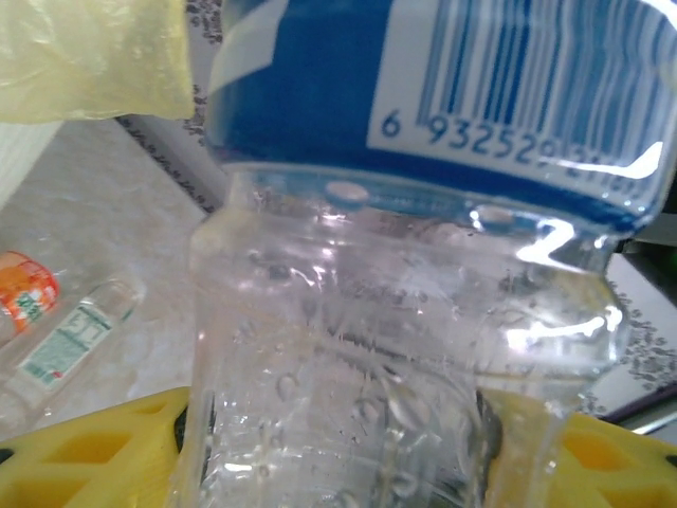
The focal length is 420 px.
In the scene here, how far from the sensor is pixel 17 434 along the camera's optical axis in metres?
0.297

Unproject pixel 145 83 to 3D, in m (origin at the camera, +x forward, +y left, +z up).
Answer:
(0.219, 0.099, 0.092)

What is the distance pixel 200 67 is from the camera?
2.113ft

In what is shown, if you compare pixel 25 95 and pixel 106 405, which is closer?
pixel 25 95

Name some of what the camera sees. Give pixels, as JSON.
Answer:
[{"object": "blue-labelled plastic bottle", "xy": [423, 64]}]

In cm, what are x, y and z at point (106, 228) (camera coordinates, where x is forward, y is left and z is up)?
(48.1, 26.2, 3.4)

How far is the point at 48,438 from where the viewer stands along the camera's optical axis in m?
0.067

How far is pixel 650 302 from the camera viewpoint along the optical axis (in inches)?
19.27

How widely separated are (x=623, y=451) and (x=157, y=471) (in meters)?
0.074

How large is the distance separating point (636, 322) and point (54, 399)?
617 millimetres

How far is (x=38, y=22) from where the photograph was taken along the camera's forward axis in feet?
0.555

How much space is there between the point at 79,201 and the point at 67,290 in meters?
0.134

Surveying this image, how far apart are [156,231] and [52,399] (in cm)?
26.0

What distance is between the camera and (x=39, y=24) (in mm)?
170

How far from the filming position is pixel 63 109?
21.0cm

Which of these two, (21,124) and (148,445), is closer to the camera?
(148,445)

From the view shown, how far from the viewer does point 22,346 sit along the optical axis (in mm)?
308

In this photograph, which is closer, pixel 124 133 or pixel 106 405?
pixel 106 405
